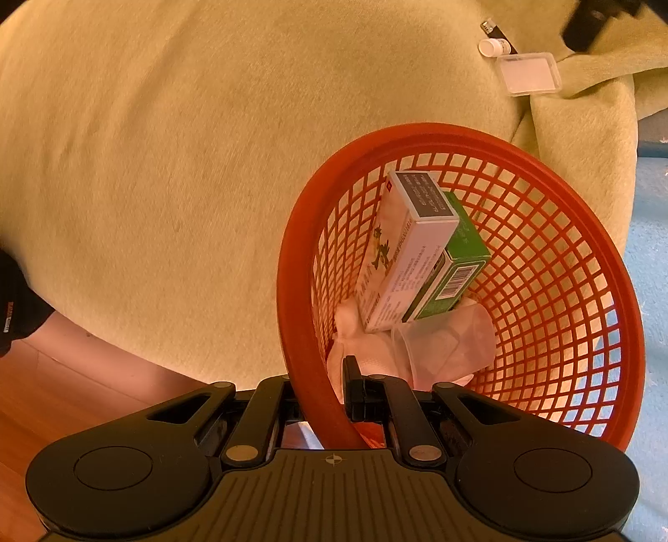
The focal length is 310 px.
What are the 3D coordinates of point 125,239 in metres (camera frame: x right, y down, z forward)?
(-0.173, -0.044, 0.243)

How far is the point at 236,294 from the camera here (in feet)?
0.931

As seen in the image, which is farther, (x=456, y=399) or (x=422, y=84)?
(x=422, y=84)

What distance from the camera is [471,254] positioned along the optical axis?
15.7 centimetres

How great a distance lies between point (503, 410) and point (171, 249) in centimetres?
26.9

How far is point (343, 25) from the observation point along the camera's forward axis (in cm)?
24.6

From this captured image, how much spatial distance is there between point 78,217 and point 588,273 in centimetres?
40.0

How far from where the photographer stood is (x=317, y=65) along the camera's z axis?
25.3 cm

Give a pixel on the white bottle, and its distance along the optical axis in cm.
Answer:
(493, 45), 27.4 cm

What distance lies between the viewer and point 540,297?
0.183 meters

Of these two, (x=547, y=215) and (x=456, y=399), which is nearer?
(x=456, y=399)

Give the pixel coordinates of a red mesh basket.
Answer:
(542, 259)

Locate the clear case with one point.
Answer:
(528,72)

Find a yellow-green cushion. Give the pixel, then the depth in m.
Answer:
(188, 166), 0.245 m

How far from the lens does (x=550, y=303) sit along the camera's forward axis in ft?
0.576

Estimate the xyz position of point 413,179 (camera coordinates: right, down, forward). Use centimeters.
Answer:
(4.8, -5.5, 14.9)

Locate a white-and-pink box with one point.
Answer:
(411,246)

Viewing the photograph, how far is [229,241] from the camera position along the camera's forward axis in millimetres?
271

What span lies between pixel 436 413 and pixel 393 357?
0.126m

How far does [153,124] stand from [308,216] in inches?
8.63

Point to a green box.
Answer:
(452,267)

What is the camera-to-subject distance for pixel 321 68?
25.5cm

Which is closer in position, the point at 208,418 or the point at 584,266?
the point at 208,418
